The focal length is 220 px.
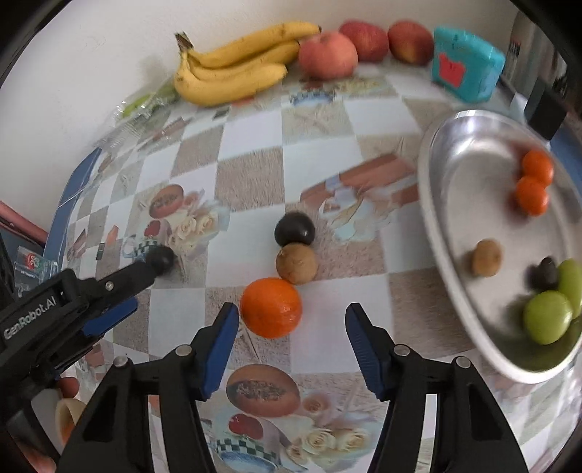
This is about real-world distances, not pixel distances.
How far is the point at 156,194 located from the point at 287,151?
15.5 centimetres

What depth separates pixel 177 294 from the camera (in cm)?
16.9

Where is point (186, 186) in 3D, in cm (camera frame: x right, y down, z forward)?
(-10.6, -6.6, 20.5)

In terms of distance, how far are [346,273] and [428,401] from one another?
109 millimetres

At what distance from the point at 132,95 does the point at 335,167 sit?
47.2 centimetres

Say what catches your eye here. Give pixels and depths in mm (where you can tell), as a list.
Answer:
- orange (271, 306): 117 mm
- brown kiwi (297, 262): 129 mm
- dark plum (545, 273)
- steel tray (447, 203): 136 mm
- teal box (465, 67)

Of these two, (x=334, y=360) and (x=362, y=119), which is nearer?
(x=334, y=360)

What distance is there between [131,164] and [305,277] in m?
0.317

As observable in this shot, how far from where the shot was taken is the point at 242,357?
0.461ft

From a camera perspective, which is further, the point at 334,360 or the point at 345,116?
the point at 345,116

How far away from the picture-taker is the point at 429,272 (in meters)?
0.128

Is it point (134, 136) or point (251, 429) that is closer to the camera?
point (251, 429)

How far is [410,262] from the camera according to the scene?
134mm

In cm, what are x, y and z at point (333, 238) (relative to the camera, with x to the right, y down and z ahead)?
(3.0, -0.8, 15.2)

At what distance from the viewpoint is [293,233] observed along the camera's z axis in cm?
14.0

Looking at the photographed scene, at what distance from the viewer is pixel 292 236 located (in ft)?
0.461

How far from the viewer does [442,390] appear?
0.185 ft

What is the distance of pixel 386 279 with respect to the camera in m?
0.135
